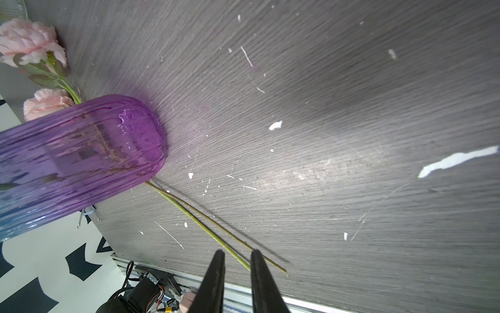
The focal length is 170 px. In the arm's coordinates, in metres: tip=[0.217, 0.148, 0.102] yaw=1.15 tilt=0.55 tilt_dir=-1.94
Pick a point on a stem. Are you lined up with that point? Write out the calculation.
Stem: pixel (205, 228)
Going straight down, the gripper lands at: (289, 173)
Offset right in the image ≈ -0.111 m
Offset up in the image ≈ -0.125 m
Image right, in the arm's axes = (cos(yaw), sin(yaw)) = (cos(1.15), sin(1.15)) = (0.408, 0.913)
Image up, in the arm's axes = (-sin(yaw), cos(yaw)) = (-0.913, 0.408)
Move = offset right · image right + offset up · image up = -0.111 · (0.408, 0.913) + (-0.125) · (-0.913, 0.408) = (0.069, -0.152) m
Target = tip + move = (0.217, 0.148) + (0.069, -0.152) = (0.286, -0.004) m
Length of the move = √(0.069² + (-0.152)²) = 0.167 m
Lined up (within 0.02 m)? 0.167 ≥ 0.02, so no
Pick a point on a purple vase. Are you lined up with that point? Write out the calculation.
Purple vase: pixel (91, 150)
Going straight down, the gripper lands at: (289, 173)
Offset right in the image ≈ -0.179 m
Offset up in the image ≈ 0.013 m
Image right, in the arm's axes = (cos(yaw), sin(yaw)) = (cos(1.15), sin(1.15)) = (0.408, 0.913)
Image up, in the arm's axes = (-sin(yaw), cos(yaw)) = (-0.913, 0.408)
Move = offset right · image right + offset up · image up = -0.179 · (0.408, 0.913) + 0.013 · (-0.913, 0.408) = (-0.085, -0.158) m
Target = tip + move = (0.217, 0.148) + (-0.085, -0.158) = (0.132, -0.010) m
Length of the move = √((-0.085)² + (-0.158)²) = 0.179 m
Lined up (within 0.02 m)? 0.179 ≥ 0.02, so no
